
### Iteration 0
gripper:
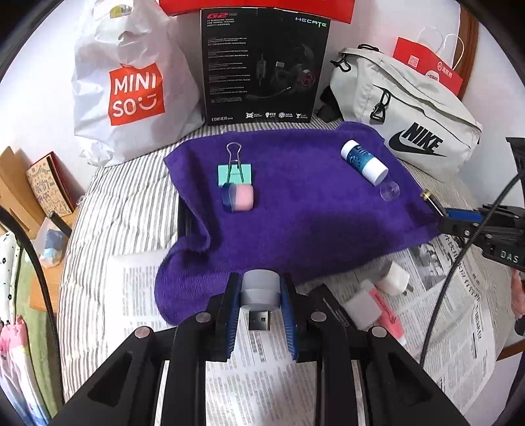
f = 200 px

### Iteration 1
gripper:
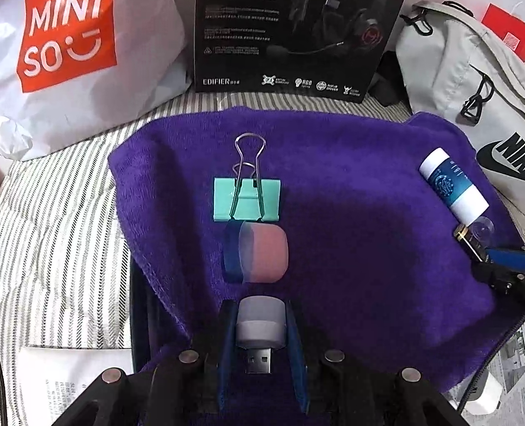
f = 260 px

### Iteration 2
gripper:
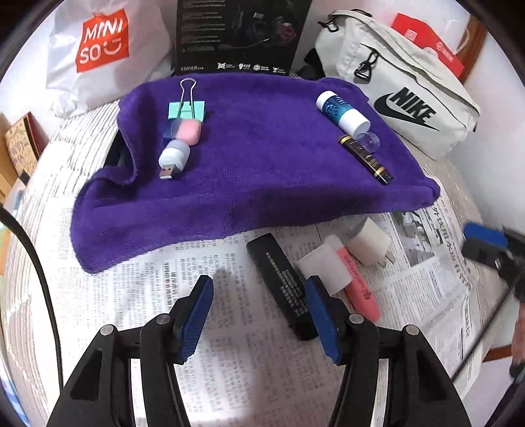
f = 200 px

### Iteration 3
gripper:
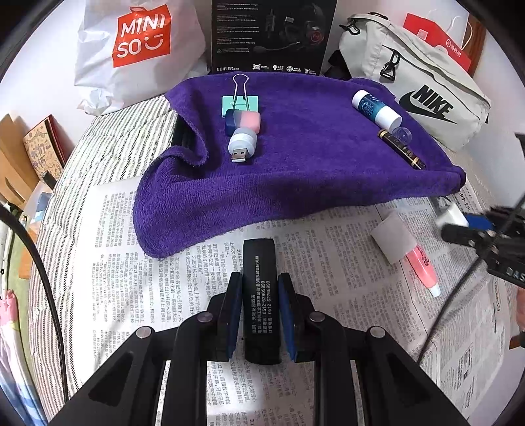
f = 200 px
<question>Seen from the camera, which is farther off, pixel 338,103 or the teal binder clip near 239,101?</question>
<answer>pixel 338,103</answer>
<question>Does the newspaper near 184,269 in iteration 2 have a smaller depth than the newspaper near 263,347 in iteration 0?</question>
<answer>yes</answer>
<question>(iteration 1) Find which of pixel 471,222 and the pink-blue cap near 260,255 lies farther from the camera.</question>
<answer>pixel 471,222</answer>
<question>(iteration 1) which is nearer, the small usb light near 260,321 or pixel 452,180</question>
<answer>small usb light near 260,321</answer>
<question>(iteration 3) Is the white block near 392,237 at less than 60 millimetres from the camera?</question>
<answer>no</answer>
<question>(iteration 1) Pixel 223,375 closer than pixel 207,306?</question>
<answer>yes</answer>
